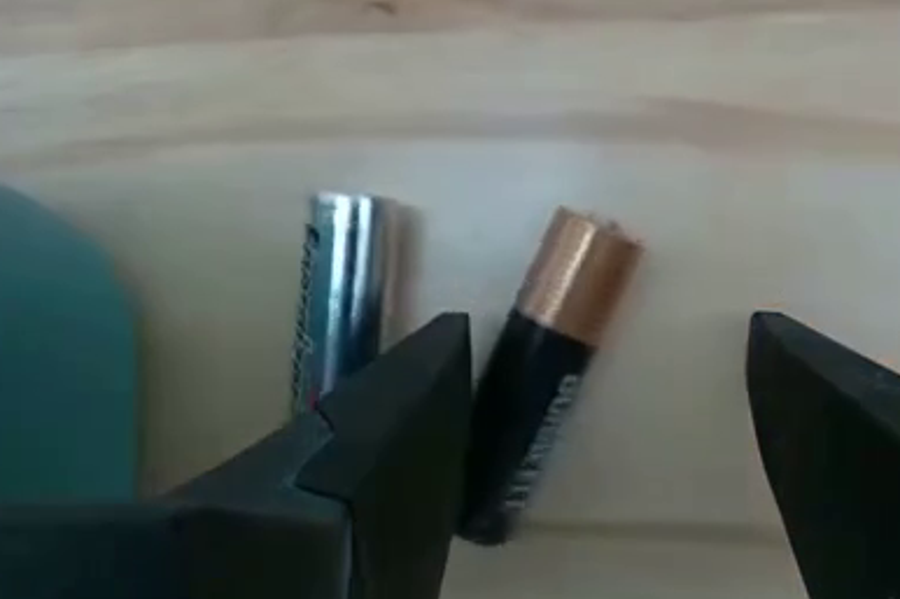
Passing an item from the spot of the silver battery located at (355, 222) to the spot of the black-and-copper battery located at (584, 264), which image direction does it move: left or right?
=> Right
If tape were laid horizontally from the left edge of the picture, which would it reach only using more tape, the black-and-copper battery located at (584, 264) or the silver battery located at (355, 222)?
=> The black-and-copper battery
